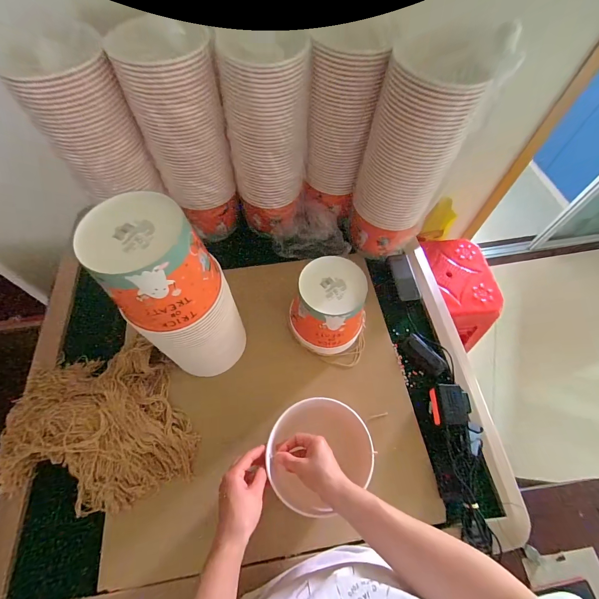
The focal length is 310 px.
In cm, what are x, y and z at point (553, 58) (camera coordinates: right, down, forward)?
(75.0, -71.0, 91.5)

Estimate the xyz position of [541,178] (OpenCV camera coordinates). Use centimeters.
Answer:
(156.0, -78.1, 200.1)

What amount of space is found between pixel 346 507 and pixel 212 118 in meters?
0.67

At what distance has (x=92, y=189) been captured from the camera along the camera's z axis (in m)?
0.62

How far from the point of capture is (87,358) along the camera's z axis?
66.8cm

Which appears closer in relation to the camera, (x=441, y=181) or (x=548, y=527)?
(x=441, y=181)

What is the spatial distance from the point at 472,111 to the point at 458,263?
61.8 centimetres

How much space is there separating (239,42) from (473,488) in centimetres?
86.7

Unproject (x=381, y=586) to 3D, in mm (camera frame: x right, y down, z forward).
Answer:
(85, 297, 320)

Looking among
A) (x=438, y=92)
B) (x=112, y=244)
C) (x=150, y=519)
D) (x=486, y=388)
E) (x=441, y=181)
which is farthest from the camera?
(x=486, y=388)

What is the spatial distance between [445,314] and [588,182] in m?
1.70

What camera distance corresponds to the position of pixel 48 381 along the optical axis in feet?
2.05

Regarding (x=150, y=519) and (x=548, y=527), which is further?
(x=548, y=527)

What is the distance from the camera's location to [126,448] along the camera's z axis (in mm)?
554

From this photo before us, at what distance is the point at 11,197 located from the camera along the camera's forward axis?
95.4 cm

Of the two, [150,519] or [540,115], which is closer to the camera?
[150,519]

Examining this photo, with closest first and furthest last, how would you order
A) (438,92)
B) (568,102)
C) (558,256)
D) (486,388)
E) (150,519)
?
(438,92), (150,519), (568,102), (486,388), (558,256)

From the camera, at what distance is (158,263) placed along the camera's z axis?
0.35 meters

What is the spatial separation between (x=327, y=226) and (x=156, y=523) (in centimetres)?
72.3

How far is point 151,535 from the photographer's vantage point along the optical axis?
21.28 inches

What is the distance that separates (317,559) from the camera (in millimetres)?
463

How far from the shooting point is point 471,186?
1.30 meters

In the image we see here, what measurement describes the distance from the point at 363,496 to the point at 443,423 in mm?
262
